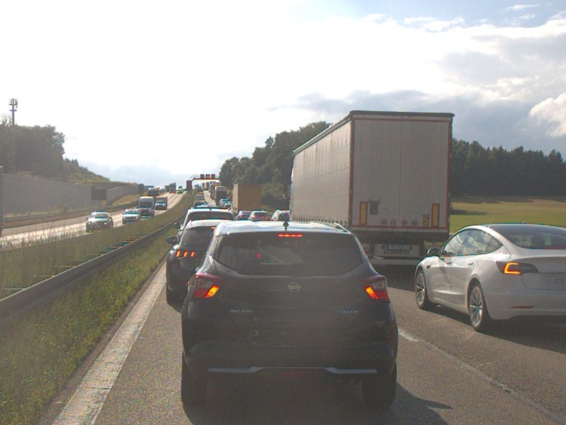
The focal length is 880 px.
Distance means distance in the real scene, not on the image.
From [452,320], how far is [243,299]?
24.3 feet

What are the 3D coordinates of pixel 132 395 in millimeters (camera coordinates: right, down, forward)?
(-1280, 1477, 7407)

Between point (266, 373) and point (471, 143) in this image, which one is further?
point (471, 143)

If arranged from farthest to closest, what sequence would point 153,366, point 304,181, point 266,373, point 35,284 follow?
point 304,181, point 35,284, point 153,366, point 266,373

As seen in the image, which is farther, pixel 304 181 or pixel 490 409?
pixel 304 181

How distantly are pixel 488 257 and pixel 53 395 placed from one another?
700 centimetres

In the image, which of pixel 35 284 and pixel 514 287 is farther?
pixel 514 287

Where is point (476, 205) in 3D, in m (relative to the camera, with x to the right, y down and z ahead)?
(4.79, -0.18, 22.37)

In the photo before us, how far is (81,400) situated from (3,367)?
783 mm

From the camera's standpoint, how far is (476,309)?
12.6 metres

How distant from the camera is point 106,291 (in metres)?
13.5

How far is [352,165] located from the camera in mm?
21921

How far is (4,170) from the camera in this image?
46.4m

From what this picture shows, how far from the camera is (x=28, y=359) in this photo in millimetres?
7091

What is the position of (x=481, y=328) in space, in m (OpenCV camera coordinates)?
(2.73, 1.53, 12.40)

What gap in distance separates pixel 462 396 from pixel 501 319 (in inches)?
174

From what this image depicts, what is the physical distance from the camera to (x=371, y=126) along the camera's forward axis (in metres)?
22.3

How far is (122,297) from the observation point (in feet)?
48.9

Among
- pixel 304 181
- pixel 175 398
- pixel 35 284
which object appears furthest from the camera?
pixel 304 181

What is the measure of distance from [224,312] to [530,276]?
6.09m

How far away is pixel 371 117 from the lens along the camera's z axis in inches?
881

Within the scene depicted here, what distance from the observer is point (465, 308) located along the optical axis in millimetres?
13362

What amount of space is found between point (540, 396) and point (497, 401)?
46 centimetres
